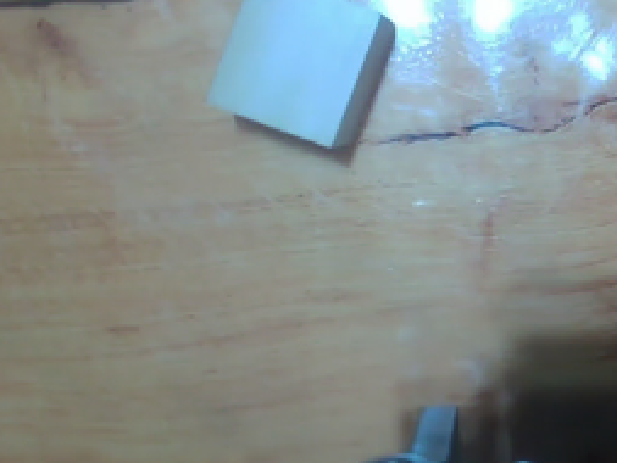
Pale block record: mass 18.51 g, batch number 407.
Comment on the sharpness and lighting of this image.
The image is soft and slightly blurry, with bright glare reflecting off the surface at the upper right.

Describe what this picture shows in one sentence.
A pale, square-faced block sits on a glossy, cracked wooden surface, with a small grey piece and a dark area at the lower edge of the view.

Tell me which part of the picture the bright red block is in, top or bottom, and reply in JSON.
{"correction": "the block is pale grey or whitish, not bright red", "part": "top"}

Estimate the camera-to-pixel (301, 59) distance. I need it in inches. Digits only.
14.9

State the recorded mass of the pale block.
The pale block's recorded mass is 18.51 g.

